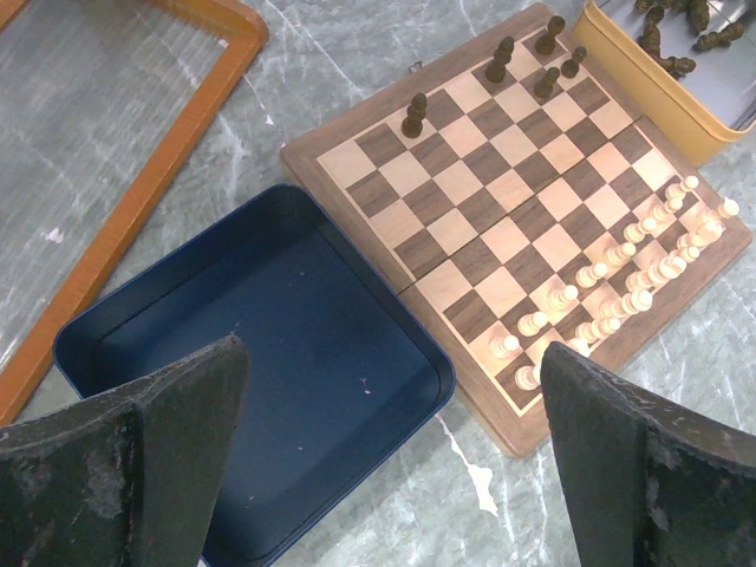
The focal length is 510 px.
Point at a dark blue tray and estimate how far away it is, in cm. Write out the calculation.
Position in the image: (266, 280)
Opposite edges: (170, 255), (350, 489)
Size in the image = √((350 - 170)² + (489 - 255)²) = 295 px
Actual size ≈ 19.8 cm
Distance from the camera = focal length × actual size / size in the image = 510 × 19.8 / 295 = 34.2 cm
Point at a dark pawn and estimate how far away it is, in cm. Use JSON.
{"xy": [419, 103], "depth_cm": 37.4}
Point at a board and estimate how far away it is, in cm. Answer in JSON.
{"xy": [482, 206], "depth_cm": 40.1}
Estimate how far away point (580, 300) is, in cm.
39.3
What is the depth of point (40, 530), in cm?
6.7
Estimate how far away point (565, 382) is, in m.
0.125
